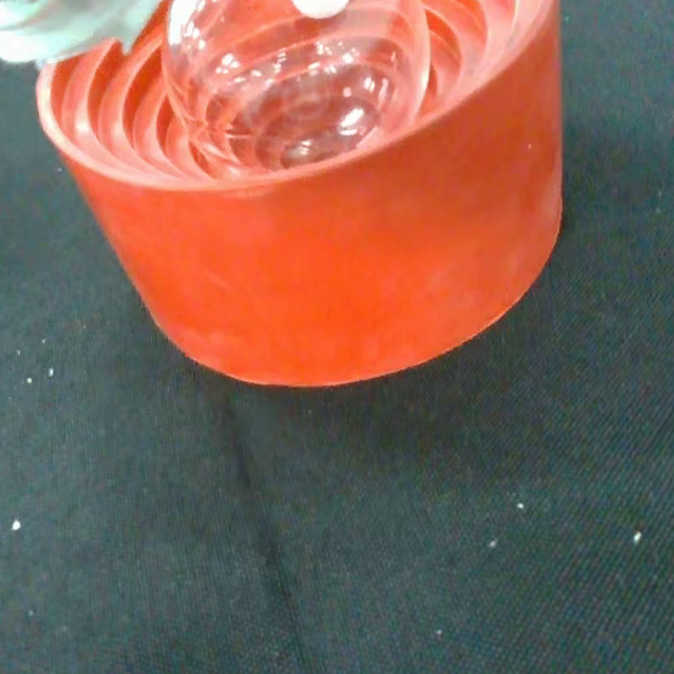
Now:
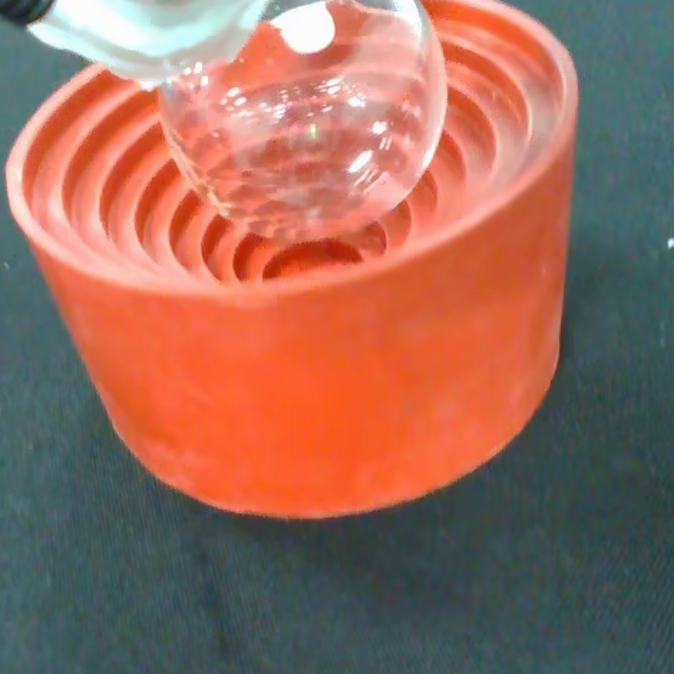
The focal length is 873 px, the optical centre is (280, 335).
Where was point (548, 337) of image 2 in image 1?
[543, 208]
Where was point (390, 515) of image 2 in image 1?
[395, 373]
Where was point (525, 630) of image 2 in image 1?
[507, 463]
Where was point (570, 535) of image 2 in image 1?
[554, 384]
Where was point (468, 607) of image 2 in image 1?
[458, 446]
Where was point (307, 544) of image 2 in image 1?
[321, 399]
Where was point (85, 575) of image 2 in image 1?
[132, 430]
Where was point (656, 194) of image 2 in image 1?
[669, 68]
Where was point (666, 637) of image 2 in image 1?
[632, 466]
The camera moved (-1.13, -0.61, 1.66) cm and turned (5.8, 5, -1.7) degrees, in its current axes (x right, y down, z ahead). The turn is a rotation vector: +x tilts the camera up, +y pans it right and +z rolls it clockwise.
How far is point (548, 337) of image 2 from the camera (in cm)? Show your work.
Same point in image 1: (543, 208)
Lens distortion: small
Without the rotation = (543, 208) rotated by (-5.8, -5, 1.7) degrees = (462, 306)
Shift in x = 462 - 548 = -86 px
Pixels from centre = 462 - 280 = 182 px
Depth = (focal length × move right - pixels from centre × move ahead) / shift = (873 × (-1.13) - 182 × 1.66) / (-86) = (-986.49 - 302.12) / (-86) = -1288.61 / (-86) = 15.0 cm
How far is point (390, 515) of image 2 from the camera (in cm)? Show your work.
Same point in image 1: (395, 373)
Lens distortion: small
Without the rotation = (395, 373) rotated by (-5.8, -5, 1.7) degrees = (316, 464)
Shift in x = 316 - 390 = -74 px
Pixels from centre = 316 - 280 = 36 px
Depth = (focal length × move right - pixels from centre × move ahead) / shift = (873 × (-1.13) - 36 × 1.66) / (-74) = (-986.49 - 59.76) / (-74) = -1046.25 / (-74) = 14.1 cm
